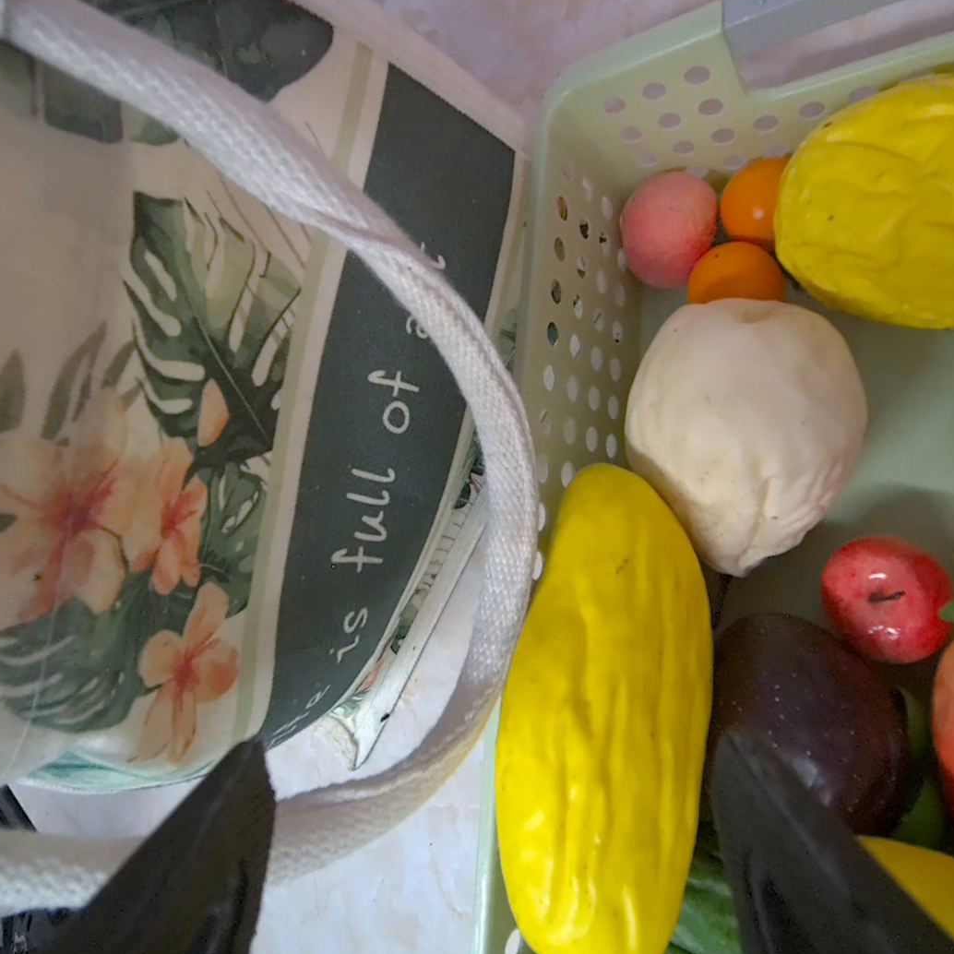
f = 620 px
> A vertical line sweeps across the photo from left to right. Which does it reach last, the dark purple fruit at [810, 711] or the yellow ridged fruit at [598, 702]?
the dark purple fruit
> To carry something from the yellow ridged fruit at [598, 702] over to the dark purple fruit at [810, 711], which direction in the camera image does the arm travel, left or right?
right
